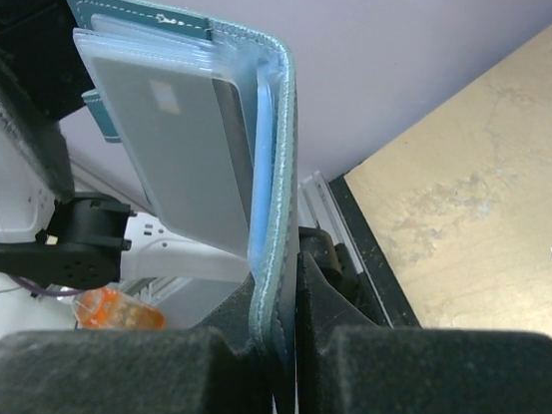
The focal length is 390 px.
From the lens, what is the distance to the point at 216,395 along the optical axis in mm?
36

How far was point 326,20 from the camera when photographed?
595 millimetres

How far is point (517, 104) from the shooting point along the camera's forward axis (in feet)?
1.885

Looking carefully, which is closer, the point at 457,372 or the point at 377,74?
the point at 457,372

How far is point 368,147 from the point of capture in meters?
0.749

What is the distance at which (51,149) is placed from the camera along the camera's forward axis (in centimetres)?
19.1

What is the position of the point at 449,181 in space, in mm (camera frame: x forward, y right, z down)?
(578, 260, -39)

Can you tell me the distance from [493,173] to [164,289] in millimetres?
709

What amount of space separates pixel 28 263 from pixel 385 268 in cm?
44.4

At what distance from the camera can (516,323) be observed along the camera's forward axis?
16.38 inches

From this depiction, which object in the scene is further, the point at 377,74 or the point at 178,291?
the point at 178,291

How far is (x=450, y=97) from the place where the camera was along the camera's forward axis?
0.672m

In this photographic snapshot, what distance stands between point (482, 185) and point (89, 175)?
2.038ft

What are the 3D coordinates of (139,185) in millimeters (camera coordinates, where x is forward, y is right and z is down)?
(717, -247, -39)

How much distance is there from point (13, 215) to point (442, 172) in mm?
550

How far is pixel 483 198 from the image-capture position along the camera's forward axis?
525 millimetres

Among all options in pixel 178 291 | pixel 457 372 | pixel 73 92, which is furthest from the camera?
pixel 178 291
